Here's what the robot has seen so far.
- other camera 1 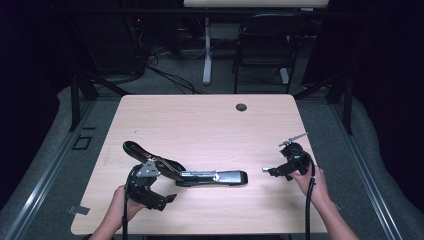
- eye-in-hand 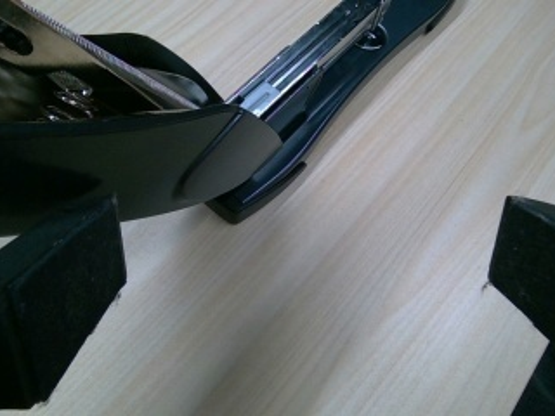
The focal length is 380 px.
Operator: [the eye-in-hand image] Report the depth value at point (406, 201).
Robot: About 0.200 metres.
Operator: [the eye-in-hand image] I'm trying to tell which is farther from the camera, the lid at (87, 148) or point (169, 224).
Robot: Point (169, 224) is the farther one.
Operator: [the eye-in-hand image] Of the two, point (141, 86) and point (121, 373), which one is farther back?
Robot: Farther: point (121, 373)
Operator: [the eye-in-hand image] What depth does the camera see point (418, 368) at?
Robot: Depth: 0.169 metres.
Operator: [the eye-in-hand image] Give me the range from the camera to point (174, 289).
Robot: Maybe 0.177 metres.
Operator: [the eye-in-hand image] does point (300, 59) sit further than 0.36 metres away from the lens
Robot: no
